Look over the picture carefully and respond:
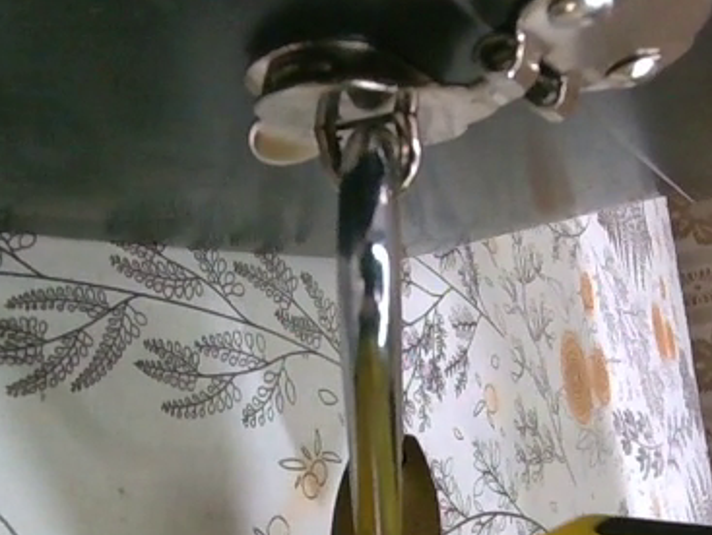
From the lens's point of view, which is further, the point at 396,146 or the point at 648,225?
the point at 648,225

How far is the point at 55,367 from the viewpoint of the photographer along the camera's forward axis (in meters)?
0.100

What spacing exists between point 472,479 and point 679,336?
0.428 m

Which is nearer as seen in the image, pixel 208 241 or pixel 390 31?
pixel 390 31

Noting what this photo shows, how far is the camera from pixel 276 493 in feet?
0.434

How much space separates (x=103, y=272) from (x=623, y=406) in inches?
12.50

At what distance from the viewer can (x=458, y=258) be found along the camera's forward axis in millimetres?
225

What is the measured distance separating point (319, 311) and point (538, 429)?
0.131m

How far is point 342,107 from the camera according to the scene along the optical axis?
6.6 cm

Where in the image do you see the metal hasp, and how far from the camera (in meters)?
[367,97], 0.066 meters

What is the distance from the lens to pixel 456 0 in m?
0.060

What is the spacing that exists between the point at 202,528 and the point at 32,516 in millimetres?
30

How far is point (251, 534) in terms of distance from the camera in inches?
4.90

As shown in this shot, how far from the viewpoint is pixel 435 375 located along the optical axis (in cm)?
19.6

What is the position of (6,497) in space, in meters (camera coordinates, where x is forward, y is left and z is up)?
(0.090, 0.042, -0.028)

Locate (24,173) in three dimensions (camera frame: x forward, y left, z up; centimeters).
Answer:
(8.1, 3.5, 1.0)

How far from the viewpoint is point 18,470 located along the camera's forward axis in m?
0.092

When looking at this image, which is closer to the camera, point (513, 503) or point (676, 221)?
point (513, 503)
